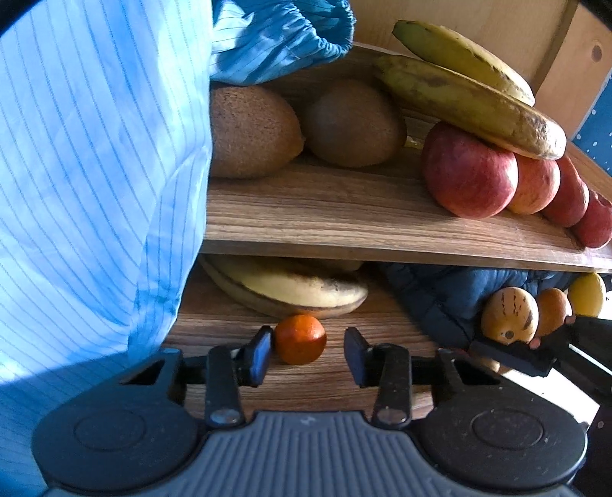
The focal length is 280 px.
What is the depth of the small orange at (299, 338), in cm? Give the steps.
Physical span: about 2.9 cm
Edges: (299, 314), (301, 365)
Span in the image = sqrt((301 - 299)^2 + (365 - 314)^2) = 51 px
Distance = focal length * physical span / span in the image = 280 * 2.9 / 51 = 15.9 cm
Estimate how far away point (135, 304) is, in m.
0.116
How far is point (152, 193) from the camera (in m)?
0.075
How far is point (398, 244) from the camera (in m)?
0.140
